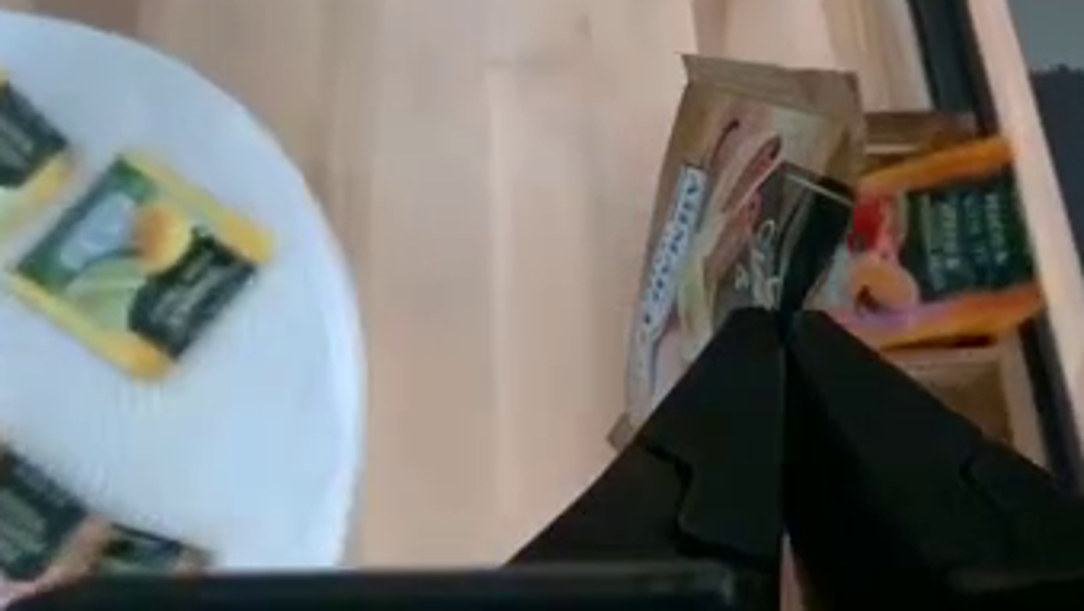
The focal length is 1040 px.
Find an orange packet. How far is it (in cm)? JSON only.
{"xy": [935, 270], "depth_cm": 35.3}
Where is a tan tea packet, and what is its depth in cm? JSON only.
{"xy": [733, 187], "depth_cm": 14.0}
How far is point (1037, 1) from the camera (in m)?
1.471
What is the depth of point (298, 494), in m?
0.354
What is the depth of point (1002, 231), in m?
0.346
